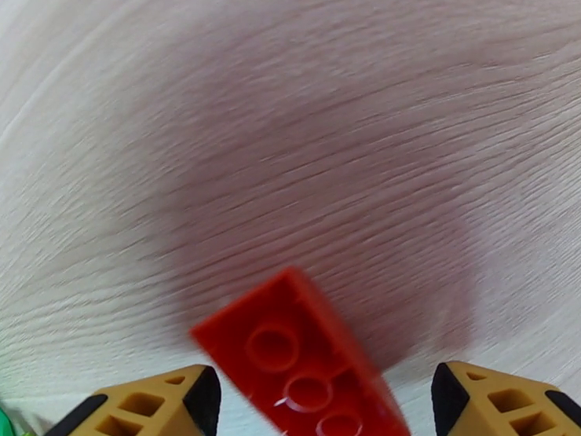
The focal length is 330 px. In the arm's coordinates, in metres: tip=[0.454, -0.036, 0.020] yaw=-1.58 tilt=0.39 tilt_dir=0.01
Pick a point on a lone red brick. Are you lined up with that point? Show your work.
Lone red brick: at (307, 366)
Where the gripper would land: (327, 384)
Error right in the picture ≈ -0.006 m
Error up in the picture ≈ 0.013 m
Picture right, in the arm's axes = (cos(yaw), sin(yaw)) = (cos(-1.58), sin(-1.58)) = (-0.009, -1.000)
Picture up, in the arm's axes = (-sin(yaw), cos(yaw)) = (1.000, -0.009)
Move = error right × picture right + error up × picture up = -0.006 × (-0.009, -1.000) + 0.013 × (1.000, -0.009) = (0.013, 0.006) m
New position = tip + move = (0.454, -0.036) + (0.013, 0.006) = (0.467, -0.030) m
Distance to move = √(0.013² + 0.006²) = 0.014 m
Lined up (within 0.02 m)? 0.014 < 0.02, so yes
